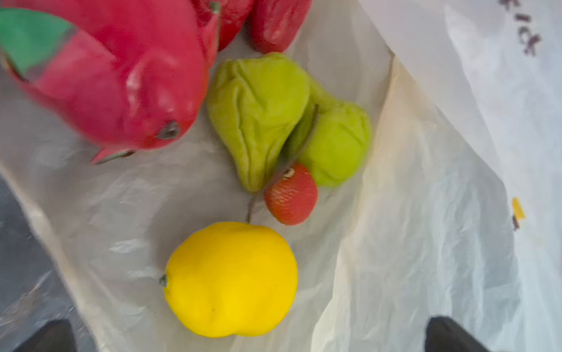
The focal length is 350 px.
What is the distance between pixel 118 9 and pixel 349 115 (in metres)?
0.168

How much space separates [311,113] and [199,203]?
9.9cm

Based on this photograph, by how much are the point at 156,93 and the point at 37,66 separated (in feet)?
0.146

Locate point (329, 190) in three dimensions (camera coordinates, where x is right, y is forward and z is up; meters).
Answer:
(0.038, 0.298, -0.010)

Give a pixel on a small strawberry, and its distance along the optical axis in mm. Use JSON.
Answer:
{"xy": [291, 194], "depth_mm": 253}

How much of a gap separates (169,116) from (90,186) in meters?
0.096

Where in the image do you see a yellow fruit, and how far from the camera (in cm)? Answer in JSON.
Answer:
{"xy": [231, 280], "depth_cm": 20.5}

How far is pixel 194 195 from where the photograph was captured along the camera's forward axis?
243 mm

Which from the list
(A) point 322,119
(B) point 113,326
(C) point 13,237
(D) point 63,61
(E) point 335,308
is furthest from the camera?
(E) point 335,308

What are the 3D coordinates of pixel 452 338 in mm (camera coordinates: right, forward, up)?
(40, 92, -35)

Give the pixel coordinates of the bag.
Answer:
(440, 212)

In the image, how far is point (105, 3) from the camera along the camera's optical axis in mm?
127

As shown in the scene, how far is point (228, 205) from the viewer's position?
0.256 m

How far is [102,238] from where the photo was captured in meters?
0.208

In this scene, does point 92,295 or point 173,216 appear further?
point 173,216

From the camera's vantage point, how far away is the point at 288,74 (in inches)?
8.73

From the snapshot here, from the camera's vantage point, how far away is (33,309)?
190 mm

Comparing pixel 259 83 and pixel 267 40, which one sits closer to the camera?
pixel 259 83

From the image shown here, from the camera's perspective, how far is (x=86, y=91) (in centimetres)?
12.9

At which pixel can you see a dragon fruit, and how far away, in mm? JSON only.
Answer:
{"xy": [108, 38], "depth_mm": 127}

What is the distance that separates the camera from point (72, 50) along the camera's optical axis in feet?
0.395
